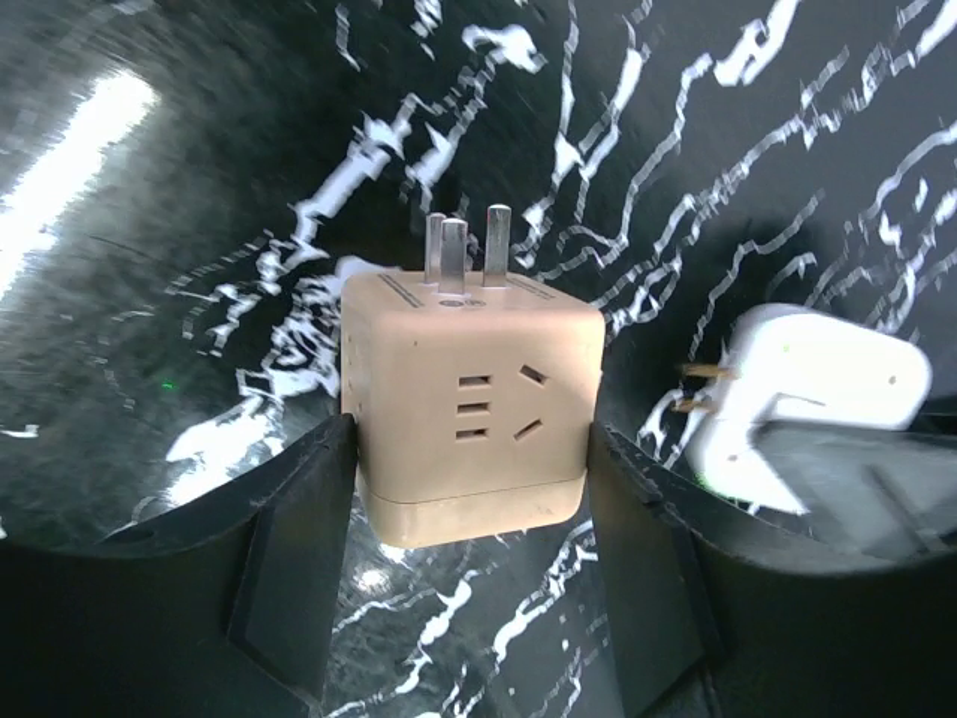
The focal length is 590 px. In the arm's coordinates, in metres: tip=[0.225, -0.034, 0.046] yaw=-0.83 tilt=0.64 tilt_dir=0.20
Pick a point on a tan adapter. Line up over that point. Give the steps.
Tan adapter: pixel (473, 367)
Where the gripper would land: (473, 440)
Gap right in the image ~ -0.007 m
Gap up in the image ~ 0.025 m
Image right, in the arm's axes = (cos(yaw), sin(yaw)) = (cos(-0.83), sin(-0.83)) = (0.675, -0.738)
Image up, in the arm's axes = (-sin(yaw), cos(yaw)) = (0.738, 0.675)
Move = gap right * image right + gap up * image up = -0.007 * (0.675, -0.738) + 0.025 * (0.738, 0.675) = (0.014, 0.022) m
Goal = tip + move = (0.225, -0.034) + (0.014, 0.022) = (0.239, -0.012) m
Distance to move = sqrt(0.014**2 + 0.022**2) = 0.026 m
Lined up already (within 0.02 m)? 0.026 >= 0.02, so no
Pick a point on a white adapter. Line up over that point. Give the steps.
White adapter: pixel (802, 365)
Where the gripper would land: (473, 440)
Gap right in the image ~ 0.111 m
Gap up in the image ~ 0.008 m
Image right, in the arm's axes = (cos(yaw), sin(yaw)) = (cos(-0.83), sin(-0.83)) = (0.675, -0.738)
Image up, in the arm's axes = (-sin(yaw), cos(yaw)) = (0.738, 0.675)
Move = gap right * image right + gap up * image up = 0.111 * (0.675, -0.738) + 0.008 * (0.738, 0.675) = (0.081, -0.077) m
Goal = tip + move = (0.225, -0.034) + (0.081, -0.077) = (0.306, -0.111) m
Distance to move = sqrt(0.081**2 + (-0.077)**2) = 0.112 m
Lined up already (within 0.02 m)? 0.112 >= 0.02, so no
